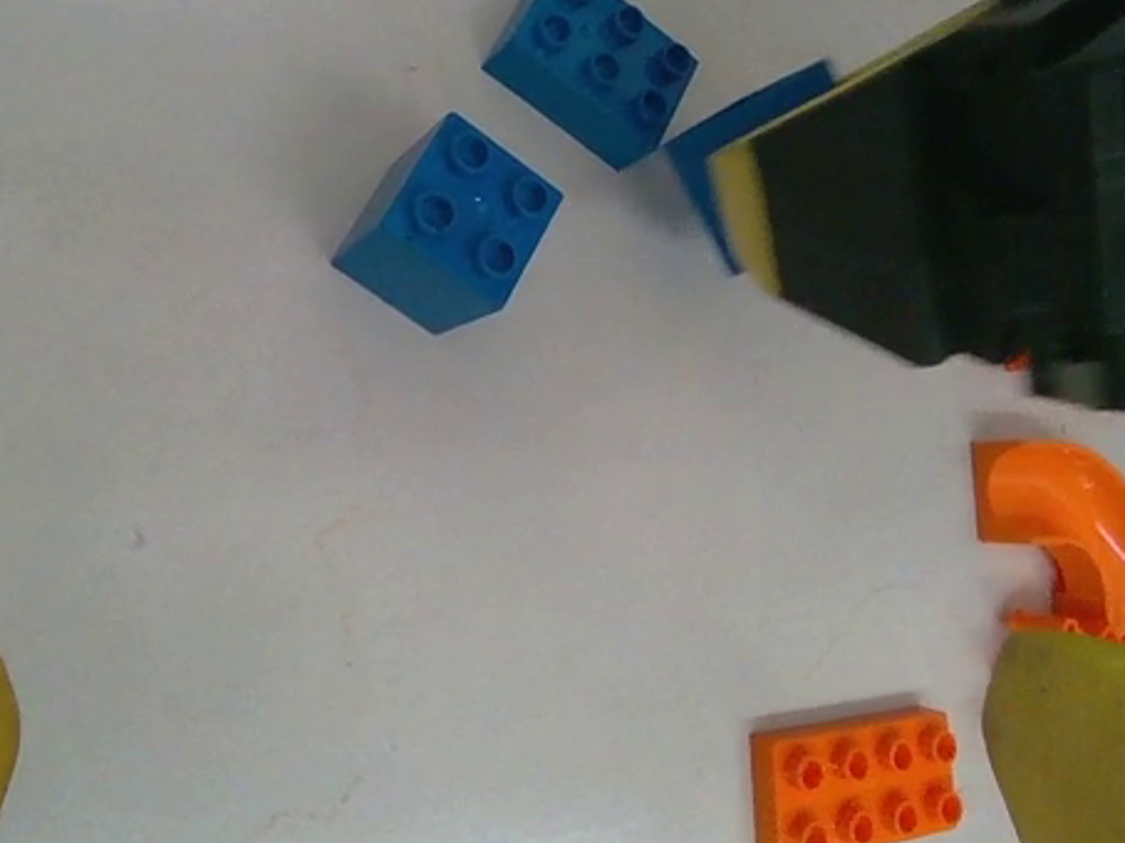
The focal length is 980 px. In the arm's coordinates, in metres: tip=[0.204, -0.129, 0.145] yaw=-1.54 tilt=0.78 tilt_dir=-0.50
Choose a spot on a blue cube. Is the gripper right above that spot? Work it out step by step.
Blue cube: at (576, 53)
Going straight down, the gripper lands at: (228, 599)
Offset right in the picture ≈ 0.077 m
Offset up in the picture ≈ 0.132 m
Picture right, in the arm's axes = (cos(yaw), sin(yaw)) = (cos(-1.54), sin(-1.54)) = (0.031, -1.000)
Picture up, in the arm's axes = (-sin(yaw), cos(yaw)) = (1.000, 0.031)
Move = offset right * picture right + offset up * picture up = 0.077 * (0.031, -1.000) + 0.132 * (1.000, 0.031) = (0.134, -0.073) m
Target = tip + move = (0.204, -0.129) + (0.134, -0.073) = (0.338, -0.202) m
Distance to move = sqrt(0.134^2 + (-0.073)^2) = 0.153 m
Lined up (within 0.02 m)? 0.153 >= 0.02, so no
